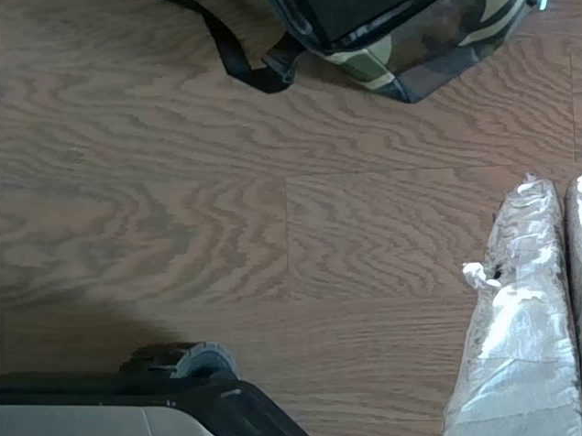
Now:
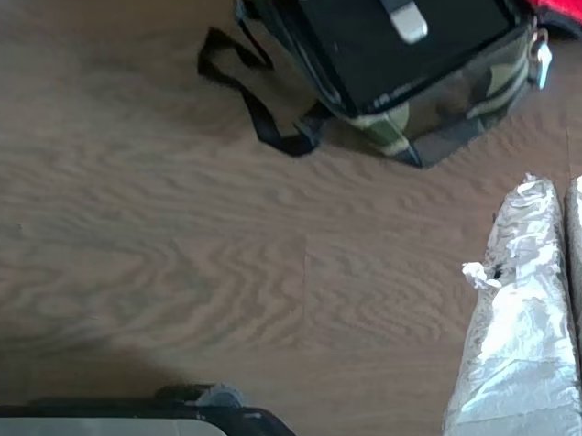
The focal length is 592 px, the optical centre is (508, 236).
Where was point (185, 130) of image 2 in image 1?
[145, 60]
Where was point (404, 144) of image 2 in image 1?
[389, 78]
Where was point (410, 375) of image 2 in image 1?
[403, 327]
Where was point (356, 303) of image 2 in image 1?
[344, 252]
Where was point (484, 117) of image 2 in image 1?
[478, 45]
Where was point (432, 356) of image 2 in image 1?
[426, 308]
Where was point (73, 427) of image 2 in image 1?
[33, 416]
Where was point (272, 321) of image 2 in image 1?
[255, 272]
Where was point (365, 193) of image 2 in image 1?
[348, 132]
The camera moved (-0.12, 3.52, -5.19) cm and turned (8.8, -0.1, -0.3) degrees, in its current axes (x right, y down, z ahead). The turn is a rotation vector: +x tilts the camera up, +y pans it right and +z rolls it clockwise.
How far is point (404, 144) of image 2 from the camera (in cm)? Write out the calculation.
Match in image 1: (389, 78)
Lens distortion: small
Corrected for the turn = (389, 78) rotated by (-8.8, 0.1, 0.3) degrees = (394, 172)
Shift in y = 172 - 144 = 28 px
Pixels from centre = 172 - 236 = -64 px
Depth = (focal length * move down - pixels from centre * move ahead) / shift = (592 * 3.52 - (-64) * (-5.19)) / 28 = (2083.84 - 332.16) / 28 = 1751.68 / 28 = 62.6 cm
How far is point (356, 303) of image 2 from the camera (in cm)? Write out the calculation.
Match in image 1: (344, 252)
Lens distortion: small
Corrected for the turn = (344, 252) rotated by (-8.8, 0.1, 0.3) degrees = (342, 343)
Shift in y = 343 - 303 = 40 px
Pixels from centre = 343 - 236 = 107 px
Depth = (focal length * move down - pixels from centre * move ahead) / shift = (592 * 3.52 - 107 * (-5.19)) / 40 = (2083.84 - (-555.33)) / 40 = 2639.17 / 40 = 66.0 cm
